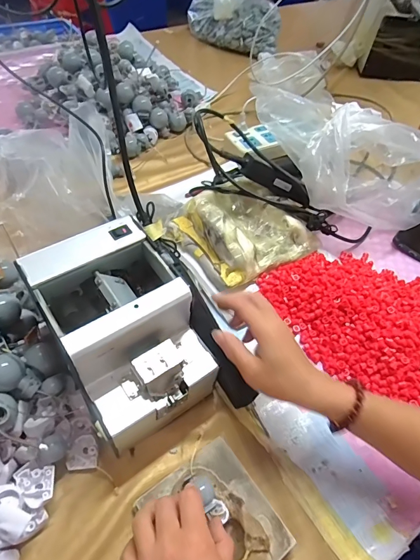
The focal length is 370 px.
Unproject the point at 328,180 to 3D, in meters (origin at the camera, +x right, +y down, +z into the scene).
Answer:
(0.175, -0.147, 0.554)

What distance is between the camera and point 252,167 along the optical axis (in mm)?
591

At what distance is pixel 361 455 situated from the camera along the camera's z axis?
0.425 m

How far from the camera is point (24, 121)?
774mm

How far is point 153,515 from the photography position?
31.0 centimetres

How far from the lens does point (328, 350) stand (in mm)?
491

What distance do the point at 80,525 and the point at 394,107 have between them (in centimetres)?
116.2

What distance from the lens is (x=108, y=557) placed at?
347mm

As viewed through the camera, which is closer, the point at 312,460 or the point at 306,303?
the point at 312,460

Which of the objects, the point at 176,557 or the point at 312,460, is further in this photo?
the point at 312,460

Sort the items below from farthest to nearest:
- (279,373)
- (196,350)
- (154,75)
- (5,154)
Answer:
(154,75) → (5,154) → (196,350) → (279,373)

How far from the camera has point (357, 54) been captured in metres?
1.187

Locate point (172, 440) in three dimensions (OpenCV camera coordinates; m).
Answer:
(-0.041, 0.178, 0.415)

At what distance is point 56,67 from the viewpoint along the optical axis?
77.8cm

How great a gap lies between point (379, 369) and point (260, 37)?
1.091 m

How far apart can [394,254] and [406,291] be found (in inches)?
3.52

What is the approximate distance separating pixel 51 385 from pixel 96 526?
0.465 feet

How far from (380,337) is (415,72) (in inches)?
42.90

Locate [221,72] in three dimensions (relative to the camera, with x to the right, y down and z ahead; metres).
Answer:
(0.033, -0.583, 1.049)

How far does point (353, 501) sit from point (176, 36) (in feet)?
4.400

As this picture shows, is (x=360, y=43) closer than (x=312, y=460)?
No

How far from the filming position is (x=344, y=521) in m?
0.384

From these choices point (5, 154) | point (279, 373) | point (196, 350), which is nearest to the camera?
point (279, 373)
